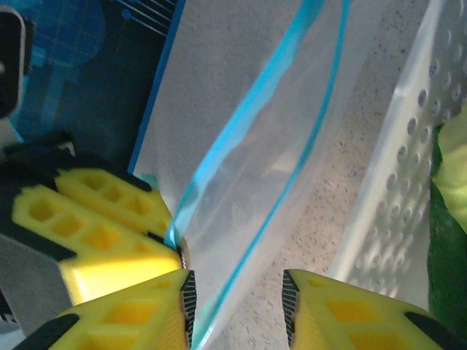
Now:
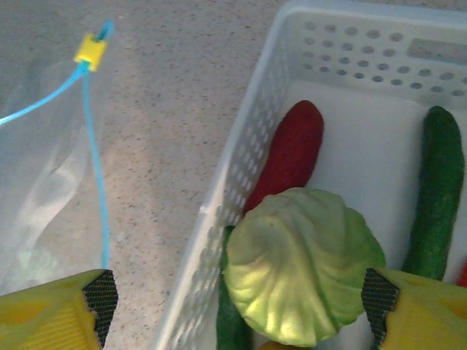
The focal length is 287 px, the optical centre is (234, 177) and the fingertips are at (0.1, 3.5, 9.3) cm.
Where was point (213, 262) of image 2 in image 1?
[419, 174]
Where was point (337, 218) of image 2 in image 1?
out of view
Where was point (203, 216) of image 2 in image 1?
[399, 100]
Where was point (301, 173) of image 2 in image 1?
out of view
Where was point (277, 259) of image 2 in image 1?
out of view
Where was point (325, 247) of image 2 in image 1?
out of view
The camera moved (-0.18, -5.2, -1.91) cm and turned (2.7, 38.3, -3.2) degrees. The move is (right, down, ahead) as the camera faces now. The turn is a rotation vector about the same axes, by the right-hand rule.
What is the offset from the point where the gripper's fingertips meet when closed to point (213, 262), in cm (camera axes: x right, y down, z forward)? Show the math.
In image 1: (419, 174)
Lens distortion: small
Without the rotation = (419, 174) rotated by (-2.7, -38.3, 3.2) degrees = (206, 191)
Disparity in y = 191 - 262 = -71 px
Pixels from centre = 191 - 177 = 14 px
Depth = (focal length * move down - pixels from centre * move ahead) / disparity = (287 * (-5.2) - 14 * (-1.91)) / (-71) = (-1492.4 - (-26.74)) / (-71) = -1465.66 / (-71) = 20.6 cm
Right of the camera = (x - centre x) * depth / focal length = (213 - 234) * 20.6 / 287 = -1.5 cm
Down from the camera = (y - centre y) * depth / focal length = (262 - 177) * 20.6 / 287 = 6.1 cm
From the fingertips = (right, down, depth) - fingertips = (-1.5, 6.1, 20.6) - (0.1, 3.5, 9.3) = (-1.6, 2.6, 11.3) cm
Between the fingers? no
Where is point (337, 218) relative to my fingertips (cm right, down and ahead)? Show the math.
In image 1: out of view, so can't triangulate
Depth ~ 15.5 cm
Right of the camera = (x - centre x) * depth / focal length = (337 - 234) * 15.5 / 287 = 5.6 cm
Down from the camera = (y - centre y) * depth / focal length = (218 - 177) * 15.5 / 287 = 2.2 cm
From the fingertips = (right, down, depth) - fingertips = (5.6, 2.2, 15.5) - (0.1, 3.5, 9.3) = (5.5, -1.3, 6.2) cm
Between the fingers? no
